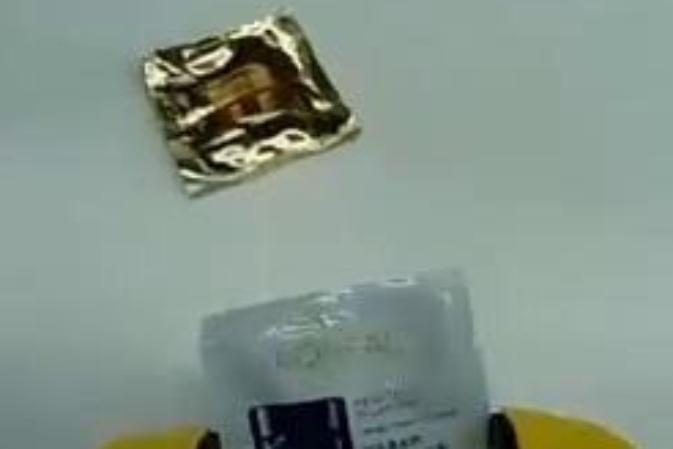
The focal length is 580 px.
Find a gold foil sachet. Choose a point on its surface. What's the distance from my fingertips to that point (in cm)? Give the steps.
Where the fingertips would meet: pixel (341, 379), depth ≈ 12.4 cm
Gold foil sachet: pixel (247, 102), depth ≈ 20.7 cm
Ahead = object depth − fingertip depth = 20.7 − 12.4 = 8.3 cm
Right of the fingertips ≈ -3.6 cm
Down from the fingertips ≈ -7.0 cm
Distance = √(ahead² + right² + down²) = √(8.3² + (-3.6)² + (-7.0)²) = 11.4 cm
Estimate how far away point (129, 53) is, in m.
0.22
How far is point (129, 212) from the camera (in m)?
0.18
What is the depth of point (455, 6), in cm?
24.9
